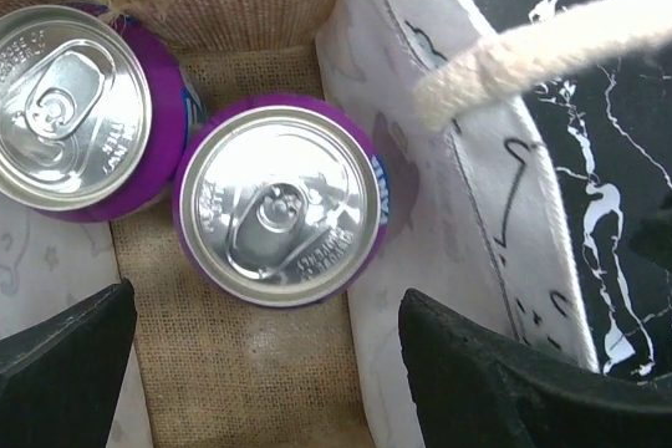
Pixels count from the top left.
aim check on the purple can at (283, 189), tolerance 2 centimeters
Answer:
No
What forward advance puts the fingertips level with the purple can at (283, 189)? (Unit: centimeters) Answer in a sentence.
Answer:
For the fingertips to be even with the purple can at (283, 189), the arm must advance 1.3 centimeters.
